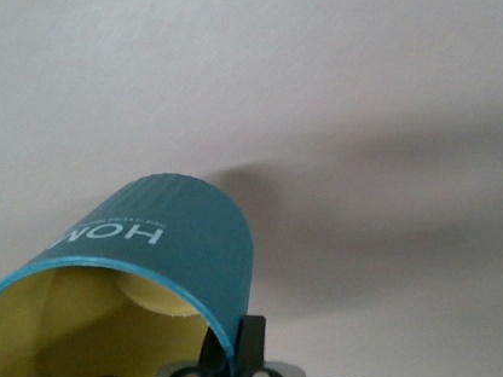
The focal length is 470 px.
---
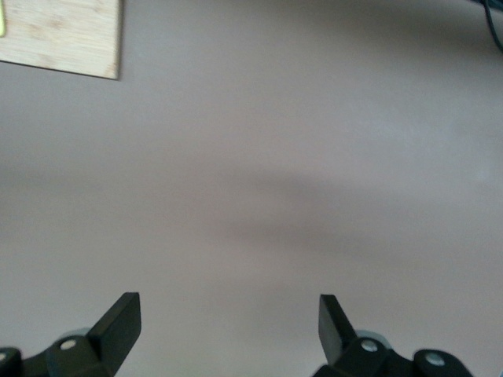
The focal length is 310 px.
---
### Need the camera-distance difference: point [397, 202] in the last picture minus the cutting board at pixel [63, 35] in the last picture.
Relative to the cutting board at pixel [63, 35] in the last picture, point [397, 202] in the last picture is further back by 14.4 cm.

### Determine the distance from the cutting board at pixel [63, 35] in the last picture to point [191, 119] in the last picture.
The Euclidean distance from the cutting board at pixel [63, 35] in the last picture to point [191, 119] in the last picture measures 22.0 cm.

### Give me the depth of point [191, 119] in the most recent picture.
Relative to the camera, point [191, 119] in the most recent picture sits at a depth of 51.1 cm.

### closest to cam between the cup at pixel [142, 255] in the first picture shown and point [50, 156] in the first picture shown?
Between the cup at pixel [142, 255] in the first picture shown and point [50, 156] in the first picture shown, the one closer to the camera is the cup at pixel [142, 255] in the first picture shown.

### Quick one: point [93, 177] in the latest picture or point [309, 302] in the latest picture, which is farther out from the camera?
Of point [309, 302] in the latest picture and point [93, 177] in the latest picture, the one with the larger depth is point [309, 302] in the latest picture.

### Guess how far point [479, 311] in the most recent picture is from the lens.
The distance between the lens and point [479, 311] in the most recent picture is 69.5 cm.

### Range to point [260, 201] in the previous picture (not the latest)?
Point [260, 201] in the previous picture (not the latest) is at a depth of 29.5 cm.

